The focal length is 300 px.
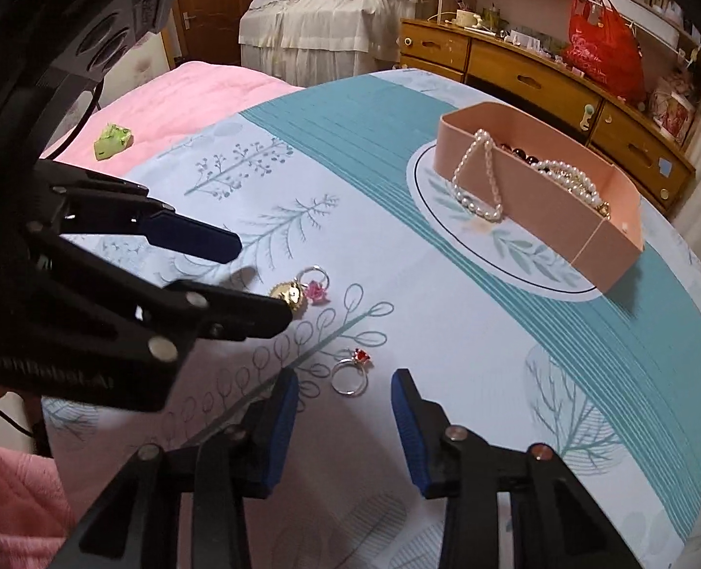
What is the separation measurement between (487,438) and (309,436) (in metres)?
0.081

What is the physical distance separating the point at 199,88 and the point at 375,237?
109.6 cm

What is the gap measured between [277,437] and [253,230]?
14.2 centimetres

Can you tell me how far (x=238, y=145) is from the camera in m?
0.261

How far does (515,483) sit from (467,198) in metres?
0.193

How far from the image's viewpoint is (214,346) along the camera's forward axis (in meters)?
0.140

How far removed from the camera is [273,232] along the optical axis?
0.606ft

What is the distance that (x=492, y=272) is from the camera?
166mm

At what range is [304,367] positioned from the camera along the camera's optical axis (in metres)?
0.134

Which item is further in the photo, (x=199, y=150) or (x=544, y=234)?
(x=199, y=150)

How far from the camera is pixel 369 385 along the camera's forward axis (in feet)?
0.423

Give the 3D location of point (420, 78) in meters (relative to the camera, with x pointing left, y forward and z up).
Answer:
(-0.117, 0.399, 0.347)

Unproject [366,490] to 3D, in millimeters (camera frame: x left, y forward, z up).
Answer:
(-7, 102, -86)

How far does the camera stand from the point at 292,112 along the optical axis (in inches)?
11.95

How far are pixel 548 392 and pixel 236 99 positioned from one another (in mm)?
897

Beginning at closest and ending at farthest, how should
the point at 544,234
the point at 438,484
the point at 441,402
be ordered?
1. the point at 438,484
2. the point at 441,402
3. the point at 544,234

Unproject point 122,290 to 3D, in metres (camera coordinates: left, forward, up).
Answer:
(0.062, 0.064, -0.001)

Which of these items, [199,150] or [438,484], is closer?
[438,484]

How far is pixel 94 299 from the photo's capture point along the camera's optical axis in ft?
0.197

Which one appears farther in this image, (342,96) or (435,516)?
(342,96)

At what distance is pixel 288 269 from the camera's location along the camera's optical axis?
16.8 cm

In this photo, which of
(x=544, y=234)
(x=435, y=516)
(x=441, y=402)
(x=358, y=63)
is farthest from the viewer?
(x=358, y=63)

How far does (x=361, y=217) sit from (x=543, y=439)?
17.0cm
